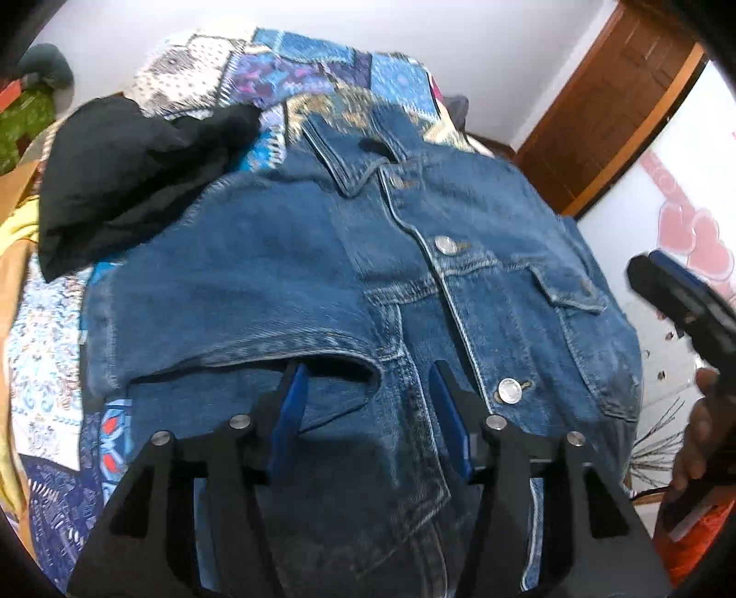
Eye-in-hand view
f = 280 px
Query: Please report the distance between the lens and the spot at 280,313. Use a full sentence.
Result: The spot at 280,313 appears at a camera distance of 5.0 in.
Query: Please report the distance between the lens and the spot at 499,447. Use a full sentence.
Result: The spot at 499,447 appears at a camera distance of 2.5 in.
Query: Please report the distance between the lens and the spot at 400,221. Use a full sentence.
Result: The spot at 400,221 appears at a camera distance of 8.3 in.
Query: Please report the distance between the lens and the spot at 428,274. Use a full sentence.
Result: The spot at 428,274 appears at a camera distance of 6.8 in.
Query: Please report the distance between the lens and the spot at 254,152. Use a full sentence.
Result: The spot at 254,152 appears at a camera distance of 10.8 in.
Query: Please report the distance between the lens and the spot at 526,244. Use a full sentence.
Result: The spot at 526,244 appears at a camera distance of 8.0 in.
